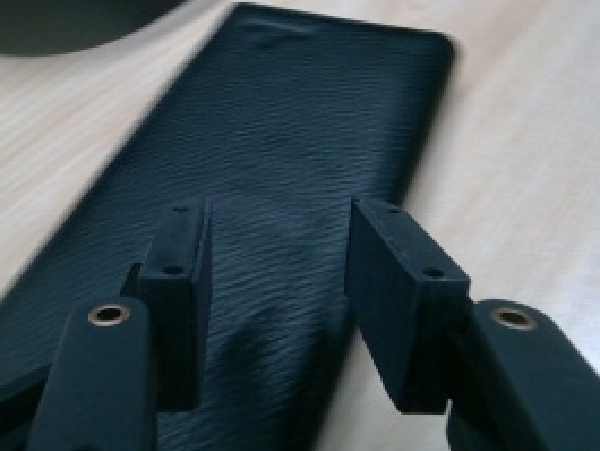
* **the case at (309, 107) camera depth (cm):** 17.0
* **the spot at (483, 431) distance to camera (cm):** 6.7
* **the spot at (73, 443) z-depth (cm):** 4.6
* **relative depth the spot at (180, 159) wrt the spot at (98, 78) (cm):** -4.7
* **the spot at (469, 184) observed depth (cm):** 17.2
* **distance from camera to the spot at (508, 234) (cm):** 16.1
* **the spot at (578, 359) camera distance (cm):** 6.6
